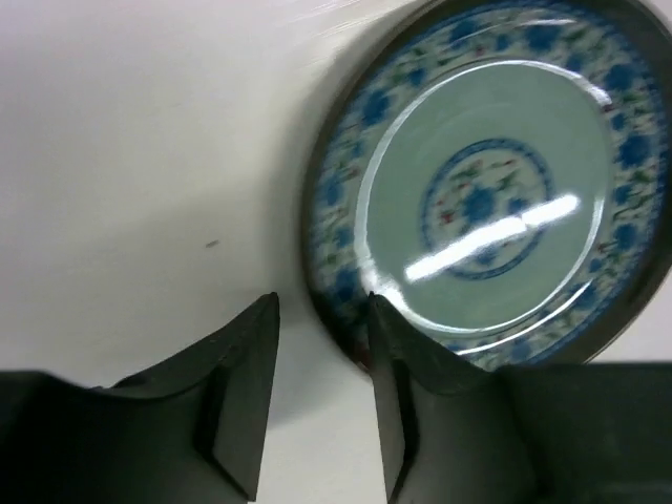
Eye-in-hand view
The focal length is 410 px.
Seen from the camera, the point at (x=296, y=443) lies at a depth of 172 millimeters.
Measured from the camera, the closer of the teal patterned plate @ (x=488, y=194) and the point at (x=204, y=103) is the point at (x=204, y=103).
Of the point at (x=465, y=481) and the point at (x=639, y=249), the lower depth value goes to the point at (x=465, y=481).
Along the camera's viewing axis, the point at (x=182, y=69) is 117 millimeters out.
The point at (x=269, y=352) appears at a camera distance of 132 millimeters.
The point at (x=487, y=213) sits 144 millimeters from the camera.
